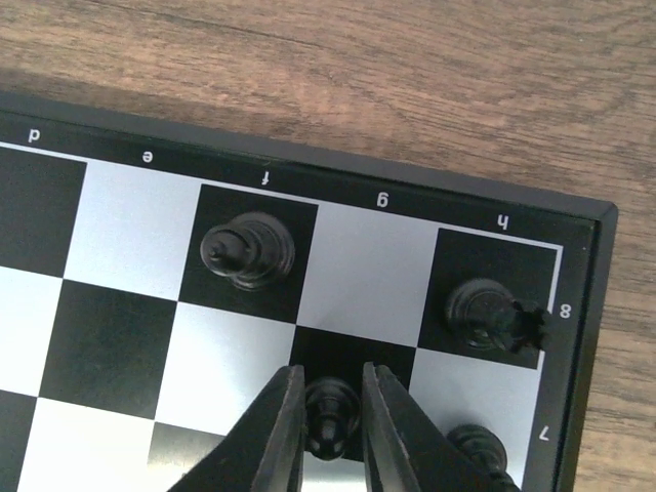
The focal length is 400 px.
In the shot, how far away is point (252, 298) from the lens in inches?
4.10

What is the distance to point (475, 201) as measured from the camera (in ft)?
0.341

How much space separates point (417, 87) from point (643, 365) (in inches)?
4.22

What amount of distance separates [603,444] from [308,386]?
9.1 cm

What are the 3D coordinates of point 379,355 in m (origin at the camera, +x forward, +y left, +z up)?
(0.103, -0.014, -0.028)

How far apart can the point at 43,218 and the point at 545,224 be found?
133mm

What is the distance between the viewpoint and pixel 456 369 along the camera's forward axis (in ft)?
0.336

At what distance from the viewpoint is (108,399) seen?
0.104m

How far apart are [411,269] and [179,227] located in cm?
6.2

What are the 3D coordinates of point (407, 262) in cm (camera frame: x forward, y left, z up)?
(10.4, -2.1, -0.4)

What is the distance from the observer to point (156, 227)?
0.105 m

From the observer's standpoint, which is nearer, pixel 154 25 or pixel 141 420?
pixel 141 420

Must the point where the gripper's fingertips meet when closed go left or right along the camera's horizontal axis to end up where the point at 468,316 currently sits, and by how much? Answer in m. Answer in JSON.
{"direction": "right", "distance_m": 0.032}

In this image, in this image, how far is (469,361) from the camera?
0.336 ft

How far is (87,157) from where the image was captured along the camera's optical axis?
0.107 m

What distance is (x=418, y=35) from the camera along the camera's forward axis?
0.123 m

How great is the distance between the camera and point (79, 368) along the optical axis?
104mm

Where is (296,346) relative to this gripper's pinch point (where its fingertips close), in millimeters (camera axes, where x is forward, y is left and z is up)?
(8, 9, 8)

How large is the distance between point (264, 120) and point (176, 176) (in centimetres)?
3.4

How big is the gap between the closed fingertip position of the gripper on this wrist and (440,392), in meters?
0.029

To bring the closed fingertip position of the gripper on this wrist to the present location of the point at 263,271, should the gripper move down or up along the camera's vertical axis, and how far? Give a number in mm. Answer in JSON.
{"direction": "up", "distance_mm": 29}

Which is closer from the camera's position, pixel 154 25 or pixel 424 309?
pixel 424 309

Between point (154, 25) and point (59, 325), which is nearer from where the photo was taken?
point (59, 325)

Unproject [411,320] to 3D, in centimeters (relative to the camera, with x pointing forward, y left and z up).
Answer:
(10.3, -2.2, -1.9)
